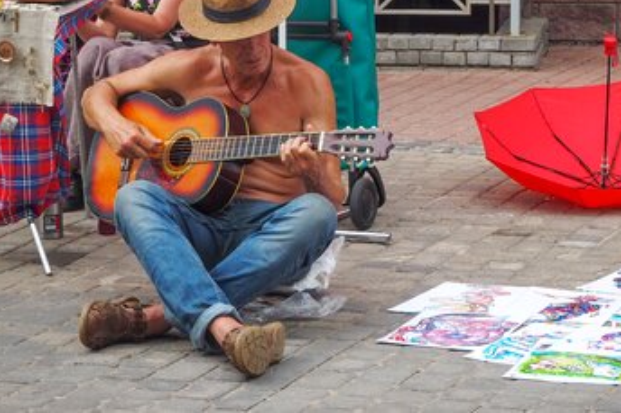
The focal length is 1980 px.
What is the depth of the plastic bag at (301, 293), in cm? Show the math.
Edge pixels: (245, 317), (345, 239)
Physical span ≈ 42.6 cm
Span in the image = √((345 − 245)² + (317 − 239)²) = 127 px
Depth = focal length × physical span / span in the image = 1980 × 42.6 / 127 = 664.2 cm
